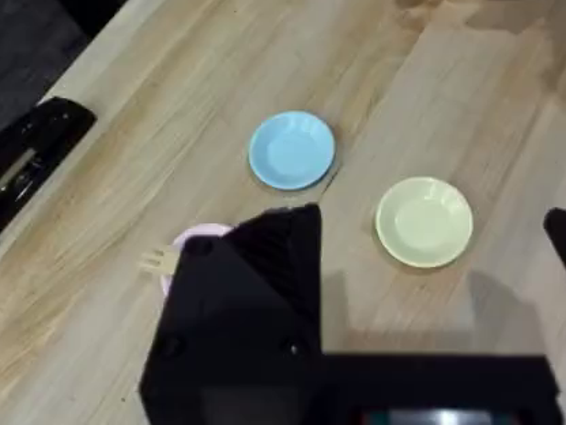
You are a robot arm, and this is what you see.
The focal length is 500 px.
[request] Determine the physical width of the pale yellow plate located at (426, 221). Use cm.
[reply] approx. 8.1 cm
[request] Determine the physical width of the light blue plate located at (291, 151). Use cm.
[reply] approx. 8.0 cm
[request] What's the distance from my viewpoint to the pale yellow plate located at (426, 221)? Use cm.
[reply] approx. 42.0 cm
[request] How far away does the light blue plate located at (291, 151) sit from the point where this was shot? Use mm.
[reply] approx. 459 mm
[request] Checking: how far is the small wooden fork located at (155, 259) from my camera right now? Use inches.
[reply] approx. 17.2 in
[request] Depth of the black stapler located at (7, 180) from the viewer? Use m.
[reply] approx. 0.454 m
